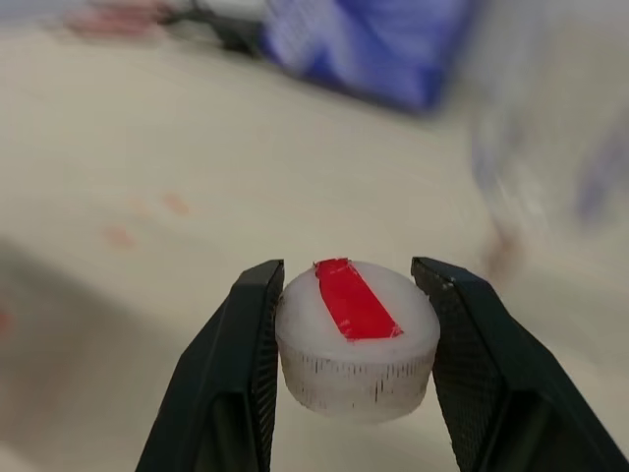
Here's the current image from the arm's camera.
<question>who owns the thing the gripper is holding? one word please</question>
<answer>unknown</answer>
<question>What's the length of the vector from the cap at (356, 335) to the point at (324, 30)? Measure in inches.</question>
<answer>approx 21.0 inches</answer>
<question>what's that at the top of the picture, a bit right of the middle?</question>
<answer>it's a blurry blue thing with some paler patches, maybe a bag or packet.</answer>
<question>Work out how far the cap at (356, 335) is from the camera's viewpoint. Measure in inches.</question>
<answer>2.9 inches.</answer>
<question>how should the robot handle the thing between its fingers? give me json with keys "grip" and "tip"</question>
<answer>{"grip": "gentle but firm, from both sides", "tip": "keep it centered between the fingers so the rounded sides don't slip out"}</answer>
